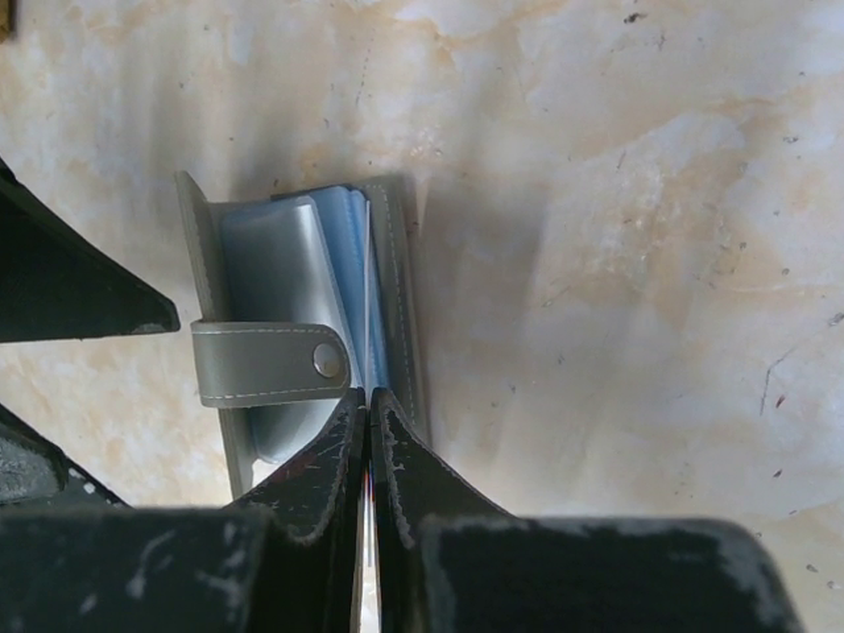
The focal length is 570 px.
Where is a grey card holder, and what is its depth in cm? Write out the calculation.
Pixel: (274, 332)
Opposite edges: (193, 337), (412, 315)
Size in pixels = √((412 - 193)² + (337 - 315)²) = 220 px
True size ≈ 6.9 cm
Distance from the camera = focal length · true size / size in pixels = 570 · 6.9 / 220 = 17.9 cm
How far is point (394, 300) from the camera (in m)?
0.19
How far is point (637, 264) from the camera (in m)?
0.15
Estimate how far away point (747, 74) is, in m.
0.13
